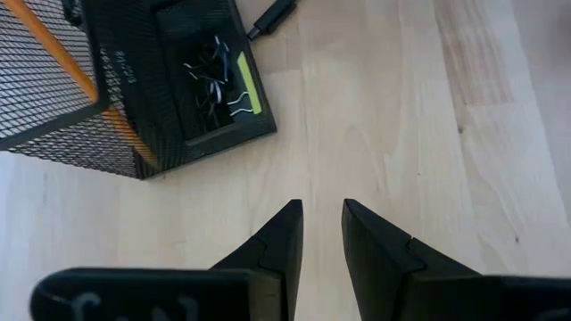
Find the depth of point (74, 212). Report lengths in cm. I'd say 21.3 centimetres.
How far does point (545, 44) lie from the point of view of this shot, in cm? Depth: 18.2 centimetres.
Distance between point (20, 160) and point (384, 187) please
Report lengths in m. It comes to 0.282 metres.
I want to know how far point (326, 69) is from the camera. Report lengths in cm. It's about 20.3 centimetres away.
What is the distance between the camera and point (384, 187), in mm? Around 180 millimetres.
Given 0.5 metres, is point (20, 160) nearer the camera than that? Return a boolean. true
